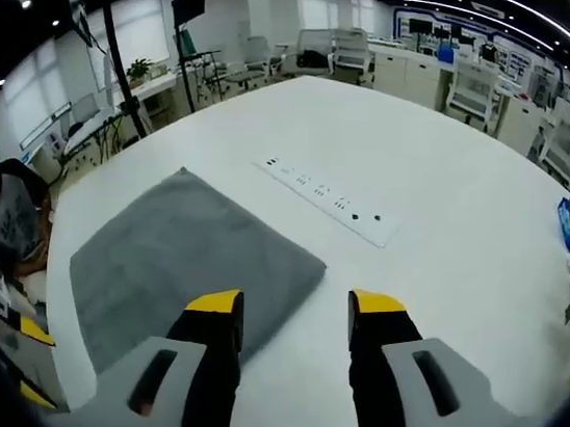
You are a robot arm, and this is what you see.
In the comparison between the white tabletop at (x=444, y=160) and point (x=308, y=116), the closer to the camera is the white tabletop at (x=444, y=160).
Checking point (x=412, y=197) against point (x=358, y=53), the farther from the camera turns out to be point (x=358, y=53).
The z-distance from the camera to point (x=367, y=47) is 1951 mm.
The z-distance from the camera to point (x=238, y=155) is 467 mm.
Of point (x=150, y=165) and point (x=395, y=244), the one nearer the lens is point (x=395, y=244).
